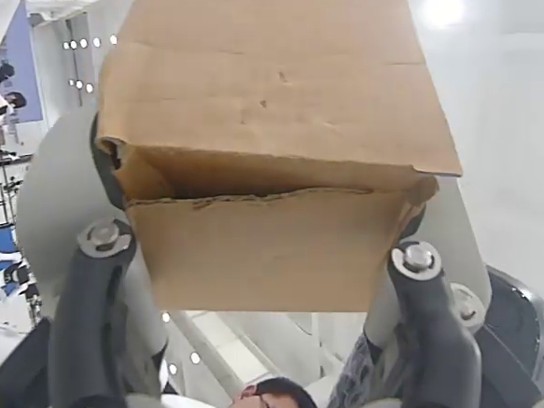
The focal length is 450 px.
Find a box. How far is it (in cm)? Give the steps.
Position in the image: (274, 126)
Edge pixels: (98, 137), (452, 143)
Apparent size = √((452 − 98)² + (143 − 137)²) = 354 px
Physical size ≈ 7.9 cm
Distance = focal length × physical size ÷ apparent size = 450 × 7.9 ÷ 354 = 10.0 cm
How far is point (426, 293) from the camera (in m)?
0.082
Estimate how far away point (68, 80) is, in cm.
874.5
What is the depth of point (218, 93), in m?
0.106
